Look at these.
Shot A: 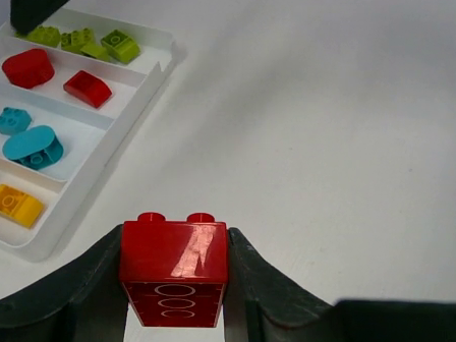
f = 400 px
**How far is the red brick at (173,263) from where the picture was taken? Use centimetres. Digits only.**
11.1

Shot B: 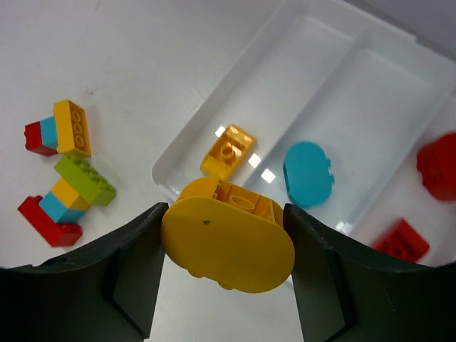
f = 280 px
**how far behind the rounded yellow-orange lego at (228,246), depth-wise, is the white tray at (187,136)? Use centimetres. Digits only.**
17.3

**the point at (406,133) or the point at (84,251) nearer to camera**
point at (84,251)

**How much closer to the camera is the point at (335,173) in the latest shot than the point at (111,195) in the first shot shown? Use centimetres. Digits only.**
15.6

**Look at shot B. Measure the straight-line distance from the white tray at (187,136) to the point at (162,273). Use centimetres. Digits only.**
14.7

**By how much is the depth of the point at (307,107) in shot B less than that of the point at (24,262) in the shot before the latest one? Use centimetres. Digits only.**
9.9

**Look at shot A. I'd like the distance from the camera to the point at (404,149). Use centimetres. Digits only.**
47.0

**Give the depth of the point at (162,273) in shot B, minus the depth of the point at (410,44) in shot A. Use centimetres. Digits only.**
-27.1

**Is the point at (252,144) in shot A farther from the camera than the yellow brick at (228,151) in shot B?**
Yes

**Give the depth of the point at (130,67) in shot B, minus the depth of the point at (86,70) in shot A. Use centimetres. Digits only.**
-18.9

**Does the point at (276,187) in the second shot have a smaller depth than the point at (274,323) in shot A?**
No

